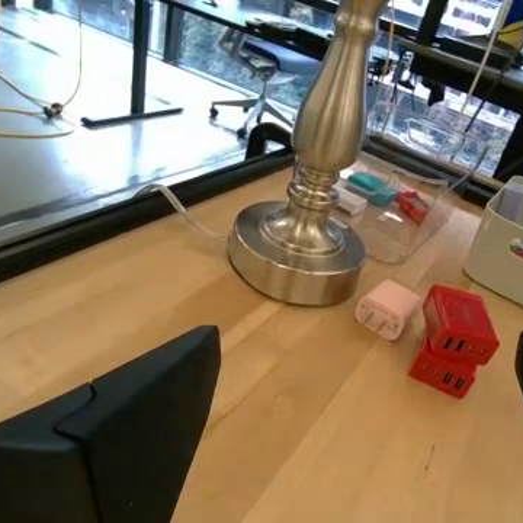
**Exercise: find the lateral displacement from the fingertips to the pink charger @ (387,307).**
Right by 4.3 cm

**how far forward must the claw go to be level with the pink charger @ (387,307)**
Roughly 26.3 cm

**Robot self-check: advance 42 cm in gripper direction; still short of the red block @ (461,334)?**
No

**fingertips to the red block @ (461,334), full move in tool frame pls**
Right by 9.0 cm / down by 10.7 cm / forward by 20.7 cm

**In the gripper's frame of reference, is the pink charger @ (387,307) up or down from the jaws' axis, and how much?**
Down by 11.1 cm

